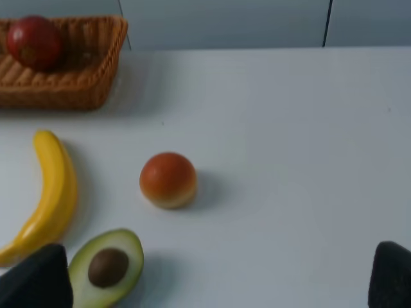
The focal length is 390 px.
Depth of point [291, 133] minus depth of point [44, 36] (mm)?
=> -79 mm
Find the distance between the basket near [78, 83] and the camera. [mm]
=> 523 mm
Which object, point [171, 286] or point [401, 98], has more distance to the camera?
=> Point [401, 98]
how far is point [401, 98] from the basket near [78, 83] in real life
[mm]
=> 445 mm
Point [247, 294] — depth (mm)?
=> 379 mm
